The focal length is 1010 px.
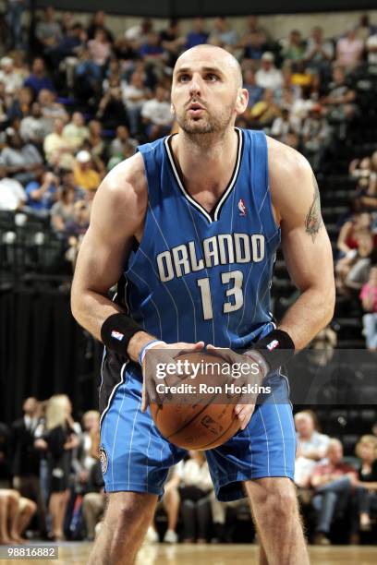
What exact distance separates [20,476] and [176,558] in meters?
2.69

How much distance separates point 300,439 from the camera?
9672 millimetres

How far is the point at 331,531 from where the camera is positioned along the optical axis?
9.81 metres

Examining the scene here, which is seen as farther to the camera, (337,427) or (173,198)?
(337,427)

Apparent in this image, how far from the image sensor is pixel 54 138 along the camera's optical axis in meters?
14.9

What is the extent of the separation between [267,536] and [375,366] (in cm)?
93

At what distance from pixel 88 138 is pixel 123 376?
11602mm

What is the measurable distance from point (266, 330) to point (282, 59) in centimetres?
1445

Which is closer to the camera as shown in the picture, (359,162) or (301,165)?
(301,165)

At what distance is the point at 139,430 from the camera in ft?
12.7

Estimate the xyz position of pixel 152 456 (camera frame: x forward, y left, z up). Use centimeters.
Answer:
(386, 14, -66)

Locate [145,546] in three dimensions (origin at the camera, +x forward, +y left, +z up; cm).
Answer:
(975, 41, -255)

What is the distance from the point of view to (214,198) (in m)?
4.05

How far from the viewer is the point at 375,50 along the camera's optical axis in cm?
1669

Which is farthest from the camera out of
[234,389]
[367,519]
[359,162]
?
[359,162]

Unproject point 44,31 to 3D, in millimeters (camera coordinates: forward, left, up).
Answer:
(18531, 2628, 4588)

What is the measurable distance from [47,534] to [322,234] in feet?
23.0

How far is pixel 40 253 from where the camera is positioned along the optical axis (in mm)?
11812

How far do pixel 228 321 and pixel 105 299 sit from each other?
50cm

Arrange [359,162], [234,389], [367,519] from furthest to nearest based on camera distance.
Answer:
[359,162] > [367,519] > [234,389]

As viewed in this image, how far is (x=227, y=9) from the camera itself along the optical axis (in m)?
20.1

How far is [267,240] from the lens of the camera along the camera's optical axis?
404cm
